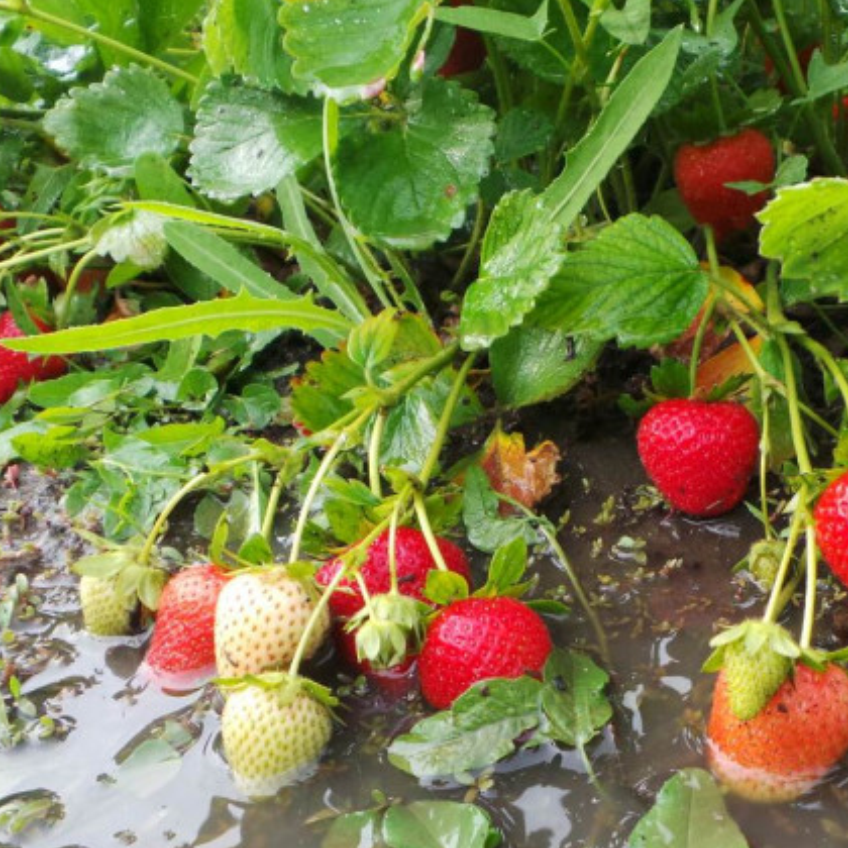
Input: Along its longest axis, how long is the serrated green leaf near column 190, row 324? Tell me briefly.
Output: I'd say 3.3in.
Input: What's the camera's distance to the green strawberry near column 273, row 729? Tell me briefly.
Output: That's 12.6in.
Input: To grasp the green strawberry near column 273, row 729, what opening width is needed? Tell me briefly.
Output: I'd put it at 0.9in.
Input: How far is it from the green strawberry near column 273, row 729 over to the serrated green leaf near column 190, row 324? Tell me briefly.
Output: Roughly 4.1in in a straight line.
